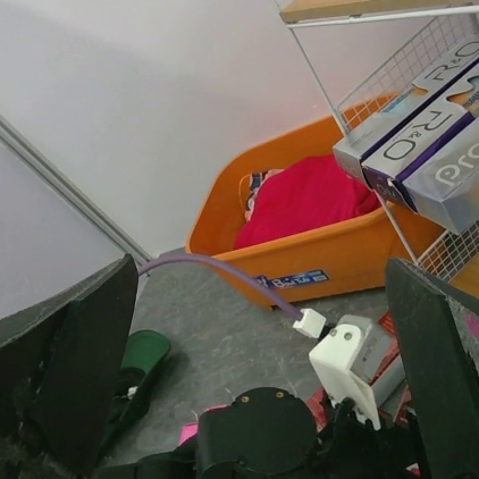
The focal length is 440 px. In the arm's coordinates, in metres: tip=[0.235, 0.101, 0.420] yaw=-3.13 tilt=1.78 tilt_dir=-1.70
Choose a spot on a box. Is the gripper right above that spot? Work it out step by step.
Box: pixel (364, 139)
Spot straight below the gripper: (395, 421)
Gap right in the image ~ 0.037 m, after correcting for the viewing angle (in raw pixels, the point is left of the landing spot)
Gap up in the image ~ 0.256 m
Image right, in the arm's axes = (cos(yaw), sin(yaw)) = (cos(-3.13), sin(-3.13)) = (-1.000, -0.012)
Image up, in the arm's axes = (-sin(yaw), cos(yaw)) = (0.012, -1.000)
Move = gap right * image right + gap up * image up = 0.037 * (-1.000, -0.012) + 0.256 * (0.012, -1.000) = (-0.034, -0.256) m
New position = tip + move = (0.235, 0.101) + (-0.034, -0.256) = (0.201, -0.155) m
Distance to move = sqrt((-0.034)**2 + (-0.256)**2) = 0.258 m
Lined up (within 0.02 m)? 0.258 >= 0.02, so no
